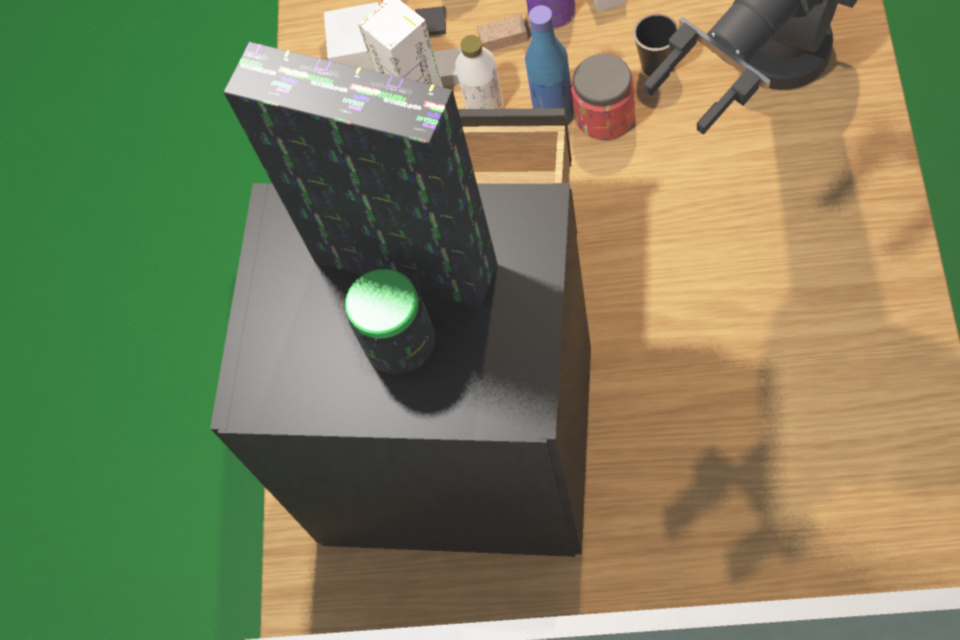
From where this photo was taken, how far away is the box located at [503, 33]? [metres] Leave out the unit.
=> 1.93
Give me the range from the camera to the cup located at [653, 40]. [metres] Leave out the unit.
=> 1.88
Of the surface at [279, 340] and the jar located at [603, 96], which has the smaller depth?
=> surface at [279, 340]
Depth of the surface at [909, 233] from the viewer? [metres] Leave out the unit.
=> 1.73
